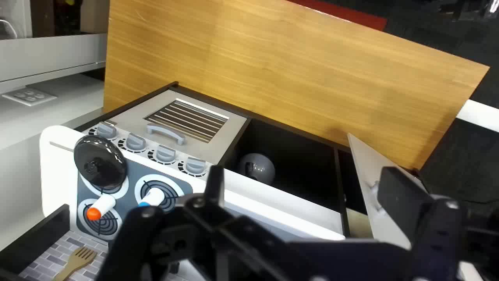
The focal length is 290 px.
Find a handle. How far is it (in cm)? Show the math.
Location: (153, 128)
Opposite edges: (146, 126), (184, 140)
Apparent size = √((184 − 146)² + (140 − 126)²) = 40 px
Physical size ≈ 10.1 cm
Depth = focal length × physical size ÷ apparent size = 290 × 10.1 ÷ 40 = 73.2 cm
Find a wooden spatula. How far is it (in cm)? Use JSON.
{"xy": [82, 256], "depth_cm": 65.8}
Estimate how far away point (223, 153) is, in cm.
72.4
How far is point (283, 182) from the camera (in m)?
1.02
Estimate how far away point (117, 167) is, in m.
0.59
